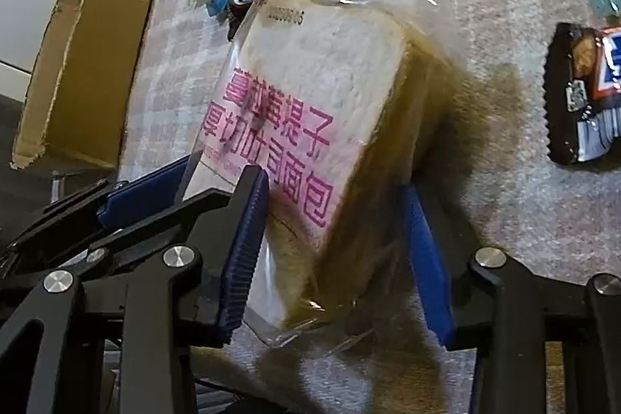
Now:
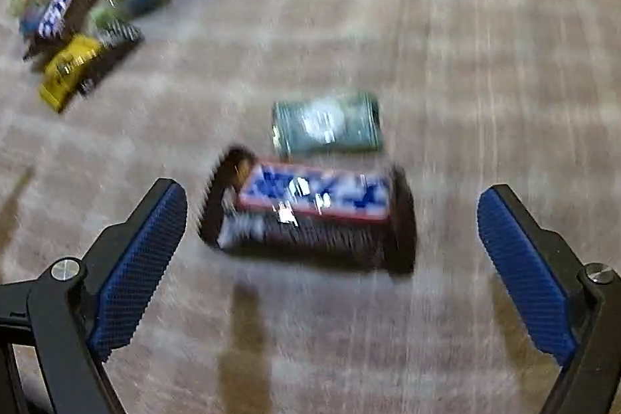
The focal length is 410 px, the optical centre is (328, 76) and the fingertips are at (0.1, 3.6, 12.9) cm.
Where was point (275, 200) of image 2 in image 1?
out of view
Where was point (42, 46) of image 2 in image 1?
[244, 15]
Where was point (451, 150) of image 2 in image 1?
out of view
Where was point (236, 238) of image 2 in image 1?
[606, 142]
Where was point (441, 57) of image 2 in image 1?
out of view
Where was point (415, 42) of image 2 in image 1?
out of view
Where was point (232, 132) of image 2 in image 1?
[537, 13]
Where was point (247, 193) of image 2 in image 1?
[606, 77]
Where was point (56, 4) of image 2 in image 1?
out of view
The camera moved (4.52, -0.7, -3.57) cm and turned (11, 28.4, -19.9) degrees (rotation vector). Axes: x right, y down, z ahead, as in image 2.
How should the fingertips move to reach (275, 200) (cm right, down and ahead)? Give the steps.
Same point in image 1: out of view, so can't triangulate
Depth by eye ≈ 13.9 cm
Right of the camera ≈ -1.9 cm
Down from the camera ≈ 4.4 cm
From the fingertips = (right, down, depth) - fingertips = (-1.9, 4.4, 13.9) - (0.1, 3.6, 12.9) = (-2.0, 0.8, 1.0) cm
Is that point where the fingertips would close? maybe
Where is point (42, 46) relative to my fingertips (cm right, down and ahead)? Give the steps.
Same point in image 1: (244, 15)
Lens distortion: too large to triangulate
Depth by eye ≈ 20.7 cm
Right of the camera ≈ -17.6 cm
Down from the camera ≈ -1.9 cm
From the fingertips = (right, down, depth) - fingertips = (-17.6, -1.9, 20.7) - (0.1, 3.6, 12.9) = (-17.7, -5.5, 7.8) cm
Is that point where the fingertips would close? no
